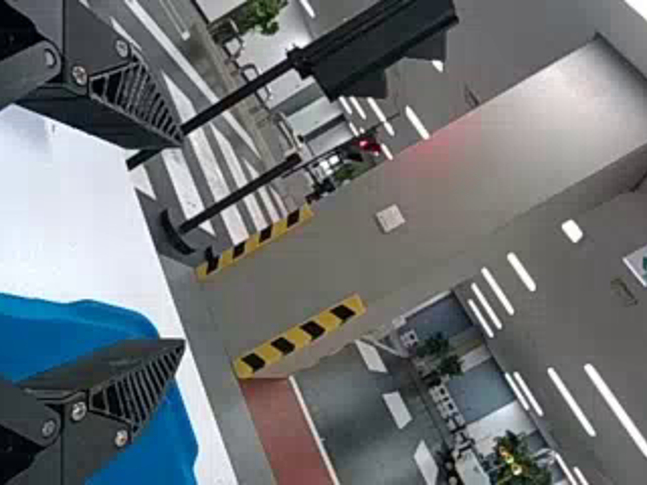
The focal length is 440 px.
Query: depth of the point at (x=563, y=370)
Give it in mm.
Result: 7272 mm
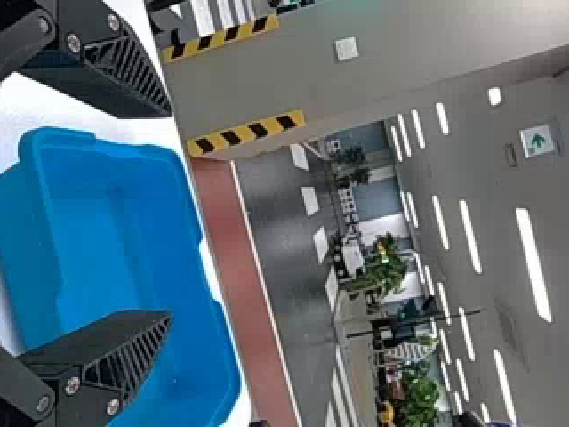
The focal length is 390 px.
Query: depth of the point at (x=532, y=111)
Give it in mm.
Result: 3306 mm
